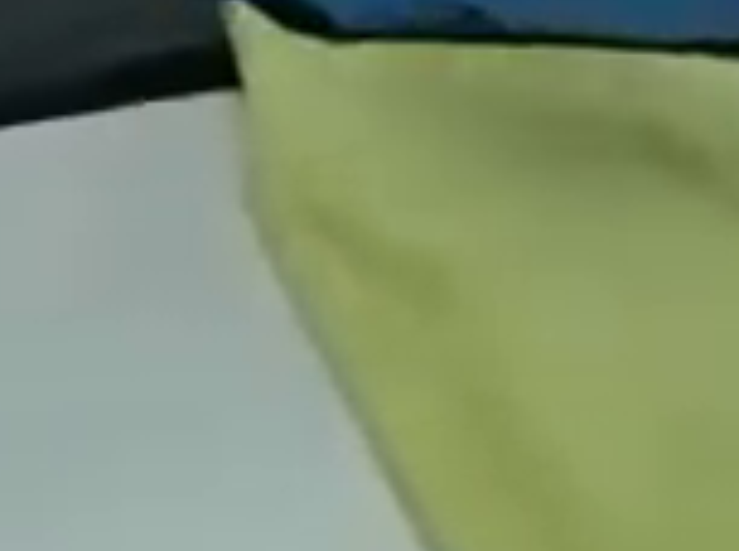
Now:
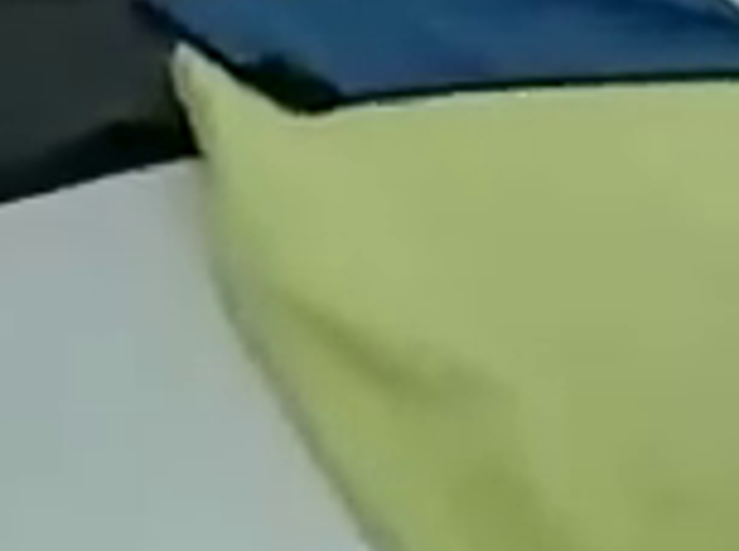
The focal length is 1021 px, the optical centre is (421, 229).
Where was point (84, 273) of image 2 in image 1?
[119, 185]
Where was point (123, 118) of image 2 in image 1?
[169, 48]
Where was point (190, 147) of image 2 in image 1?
[232, 78]
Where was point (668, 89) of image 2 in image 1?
[705, 57]
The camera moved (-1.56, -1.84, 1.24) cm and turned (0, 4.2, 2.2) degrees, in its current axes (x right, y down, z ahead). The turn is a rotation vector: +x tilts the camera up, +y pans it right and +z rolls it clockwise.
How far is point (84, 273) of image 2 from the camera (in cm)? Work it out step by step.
Same point in image 1: (119, 185)
Lens distortion: too large to triangulate
Depth by eye ≈ 23.7 cm
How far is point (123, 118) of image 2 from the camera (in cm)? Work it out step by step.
Same point in image 1: (169, 48)
Lens distortion: too large to triangulate
Depth by eye ≈ 28.2 cm
